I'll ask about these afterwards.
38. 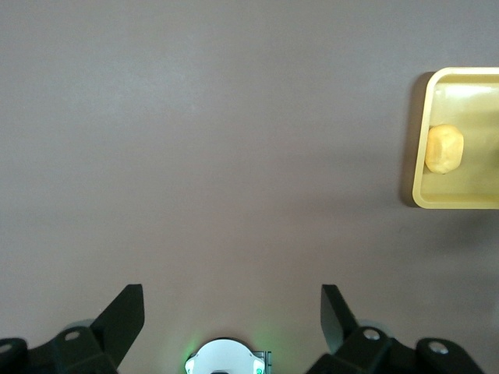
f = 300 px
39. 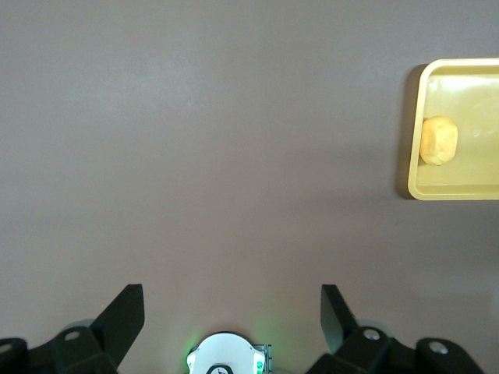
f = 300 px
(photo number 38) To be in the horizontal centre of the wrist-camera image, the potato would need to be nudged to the left.
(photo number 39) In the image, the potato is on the right.
